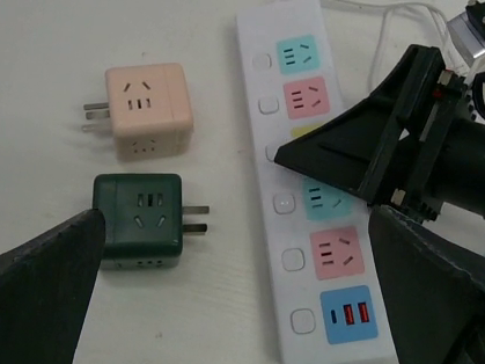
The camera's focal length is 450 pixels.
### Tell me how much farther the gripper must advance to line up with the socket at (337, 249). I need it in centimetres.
roughly 8.2 cm

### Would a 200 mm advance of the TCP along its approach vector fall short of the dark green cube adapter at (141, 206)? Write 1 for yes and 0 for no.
0

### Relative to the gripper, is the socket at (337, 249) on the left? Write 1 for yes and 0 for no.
0

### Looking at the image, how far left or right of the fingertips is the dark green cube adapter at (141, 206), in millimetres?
left: 69 mm

